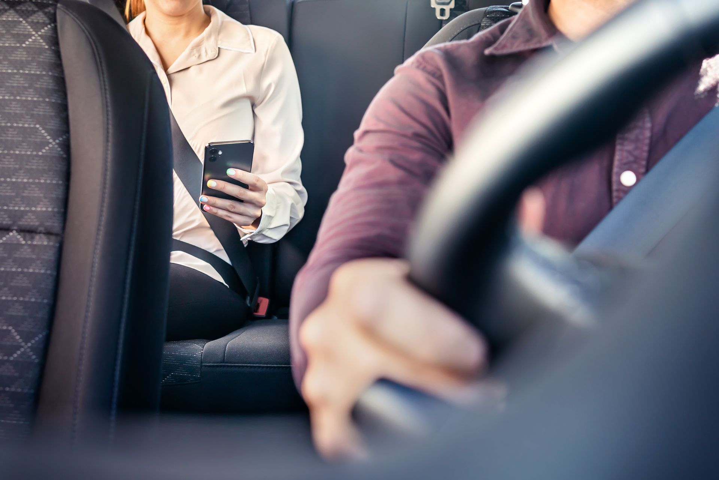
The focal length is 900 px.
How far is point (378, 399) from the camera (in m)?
0.640
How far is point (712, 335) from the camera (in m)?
0.581
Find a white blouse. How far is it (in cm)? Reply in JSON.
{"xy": [236, 109], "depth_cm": 150.7}
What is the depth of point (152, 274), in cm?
94.1
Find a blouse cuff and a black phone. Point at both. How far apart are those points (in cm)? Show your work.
Blouse cuff: at (264, 218), depth ≈ 142.0 cm
Black phone: at (225, 162), depth ≈ 134.2 cm
Gap across the image ≈ 9.6 cm
Depth gap = 142.0 - 134.2 = 7.8 cm
Distance = √(gap across the image² + depth gap²) = √(9.6² + 7.8²) = 12.4 cm
